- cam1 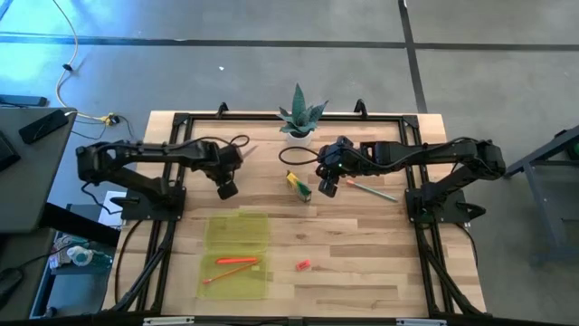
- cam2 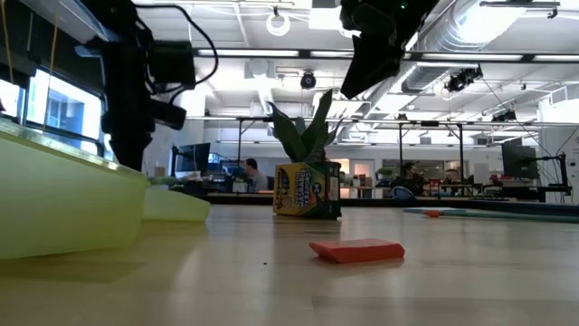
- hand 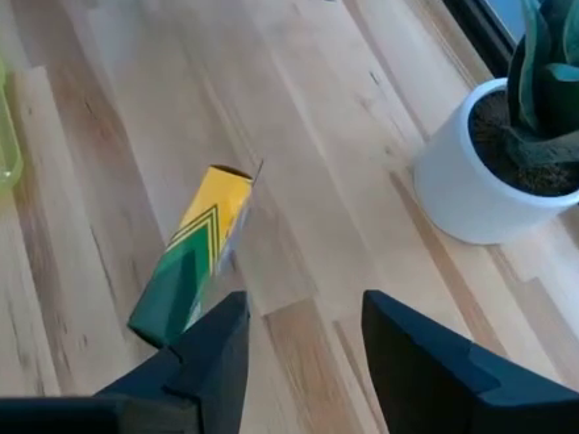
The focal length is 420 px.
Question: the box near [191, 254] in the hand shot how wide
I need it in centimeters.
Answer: 2.9

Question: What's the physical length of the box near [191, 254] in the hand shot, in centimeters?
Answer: 10.2

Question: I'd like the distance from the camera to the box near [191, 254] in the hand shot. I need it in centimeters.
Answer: 21.9

